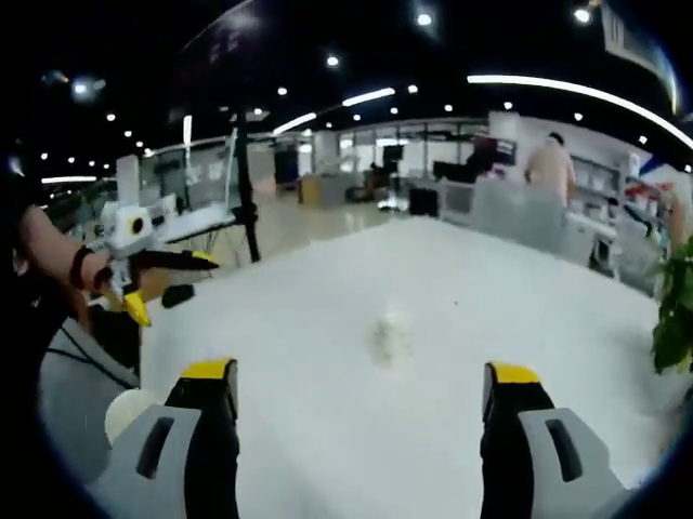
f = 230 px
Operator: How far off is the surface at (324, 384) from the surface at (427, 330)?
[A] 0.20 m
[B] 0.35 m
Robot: [A]
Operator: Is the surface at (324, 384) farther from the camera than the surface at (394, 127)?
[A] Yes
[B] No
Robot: [B]
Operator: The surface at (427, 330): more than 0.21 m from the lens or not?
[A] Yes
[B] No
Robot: [A]
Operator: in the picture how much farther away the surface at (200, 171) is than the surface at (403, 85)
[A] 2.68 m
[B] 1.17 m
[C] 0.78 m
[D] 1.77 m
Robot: [C]
